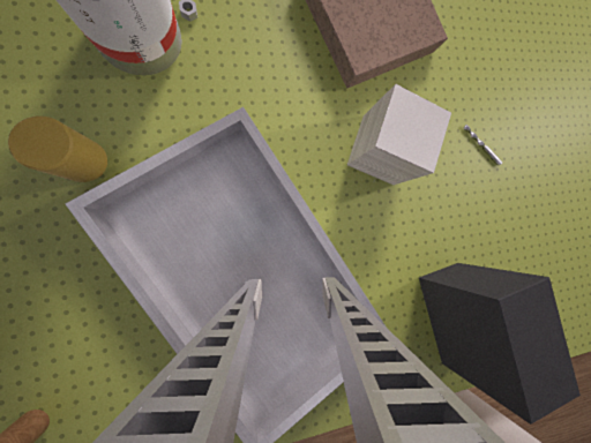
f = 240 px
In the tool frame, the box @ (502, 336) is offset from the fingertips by 15 cm to the right, 6 cm down and 4 cm forward.
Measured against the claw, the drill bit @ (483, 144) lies right.
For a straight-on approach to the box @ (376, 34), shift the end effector 8 cm to the right and 17 cm up.
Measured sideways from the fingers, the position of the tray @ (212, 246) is 7 cm to the left.
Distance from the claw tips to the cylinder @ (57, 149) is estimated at 17 cm.
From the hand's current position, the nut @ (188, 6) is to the left.
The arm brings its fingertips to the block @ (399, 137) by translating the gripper 8 cm to the right, 7 cm up and 9 cm forward.
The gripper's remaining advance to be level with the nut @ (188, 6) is 14 cm.
